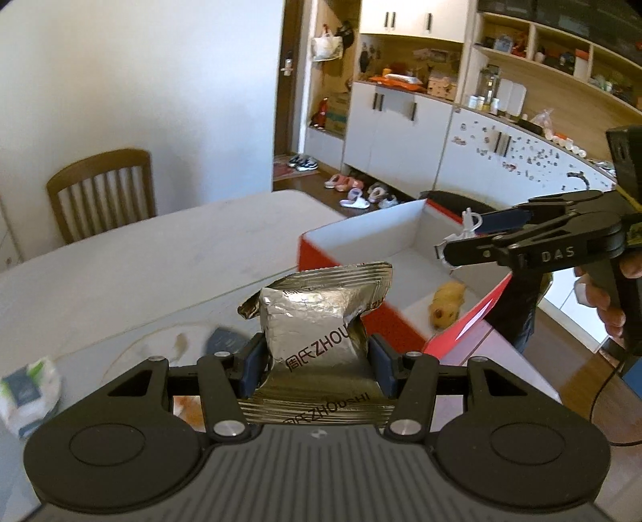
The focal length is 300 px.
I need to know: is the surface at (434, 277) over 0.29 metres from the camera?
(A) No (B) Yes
B
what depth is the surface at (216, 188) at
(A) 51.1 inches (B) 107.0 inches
A
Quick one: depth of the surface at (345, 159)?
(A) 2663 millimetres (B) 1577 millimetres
A
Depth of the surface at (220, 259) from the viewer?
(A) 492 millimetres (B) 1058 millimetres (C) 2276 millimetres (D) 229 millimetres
A
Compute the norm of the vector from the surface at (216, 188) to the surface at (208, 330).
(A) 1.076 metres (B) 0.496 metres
A
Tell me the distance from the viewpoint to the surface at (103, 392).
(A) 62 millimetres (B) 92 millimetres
A
